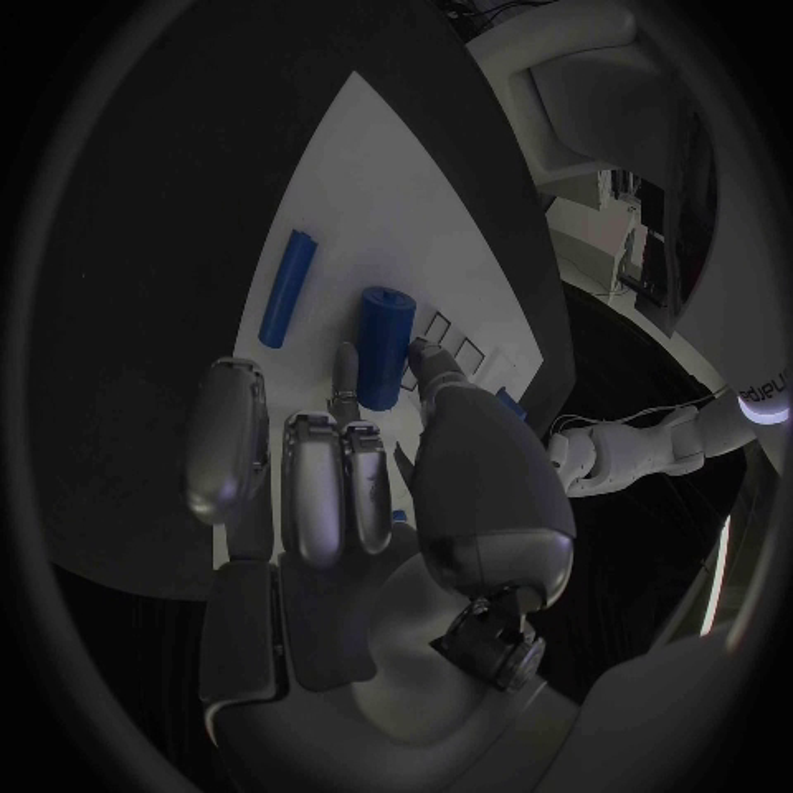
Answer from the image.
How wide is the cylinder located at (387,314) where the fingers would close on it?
2.8 cm.
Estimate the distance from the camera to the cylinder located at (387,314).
11.5 cm.
